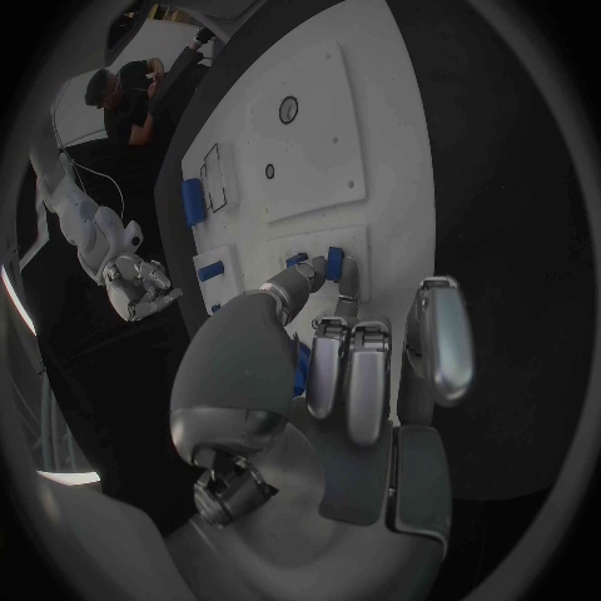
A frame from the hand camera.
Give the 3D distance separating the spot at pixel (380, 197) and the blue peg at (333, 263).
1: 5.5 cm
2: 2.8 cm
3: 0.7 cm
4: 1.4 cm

1: 5.5 cm

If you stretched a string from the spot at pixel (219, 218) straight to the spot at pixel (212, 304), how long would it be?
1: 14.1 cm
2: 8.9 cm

1: 14.1 cm

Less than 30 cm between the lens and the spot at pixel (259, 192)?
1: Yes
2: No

1: Yes

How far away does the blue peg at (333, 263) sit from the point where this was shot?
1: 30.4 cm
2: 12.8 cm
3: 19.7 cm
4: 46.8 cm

2: 12.8 cm

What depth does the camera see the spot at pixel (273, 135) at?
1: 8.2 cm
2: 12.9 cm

2: 12.9 cm

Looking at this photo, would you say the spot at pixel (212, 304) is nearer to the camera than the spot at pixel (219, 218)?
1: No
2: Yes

1: No

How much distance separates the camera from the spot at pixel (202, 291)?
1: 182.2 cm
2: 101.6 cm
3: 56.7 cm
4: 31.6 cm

4: 31.6 cm

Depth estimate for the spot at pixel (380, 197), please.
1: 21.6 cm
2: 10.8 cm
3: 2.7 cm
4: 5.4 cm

2: 10.8 cm

